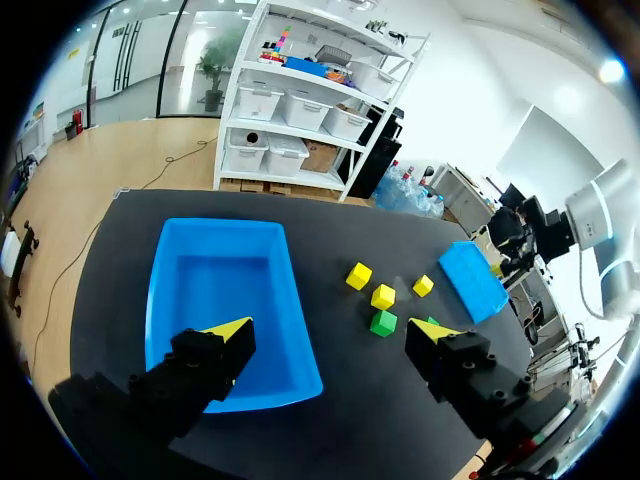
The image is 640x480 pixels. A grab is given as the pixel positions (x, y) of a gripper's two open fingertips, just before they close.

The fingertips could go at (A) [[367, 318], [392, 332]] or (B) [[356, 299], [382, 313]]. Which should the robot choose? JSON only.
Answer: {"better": "A", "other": "finger_hits_object"}

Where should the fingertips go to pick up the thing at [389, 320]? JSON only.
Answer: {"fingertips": [[360, 317], [398, 333]]}

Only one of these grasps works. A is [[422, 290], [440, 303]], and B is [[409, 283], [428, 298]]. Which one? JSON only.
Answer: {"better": "B", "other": "finger_hits_object"}

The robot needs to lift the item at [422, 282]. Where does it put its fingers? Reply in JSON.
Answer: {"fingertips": [[411, 280], [428, 296]]}

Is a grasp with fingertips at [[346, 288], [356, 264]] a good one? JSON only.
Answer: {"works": true}

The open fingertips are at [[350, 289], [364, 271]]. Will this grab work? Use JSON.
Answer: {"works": true}

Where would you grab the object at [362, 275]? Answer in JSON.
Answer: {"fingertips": [[344, 271], [368, 286]]}

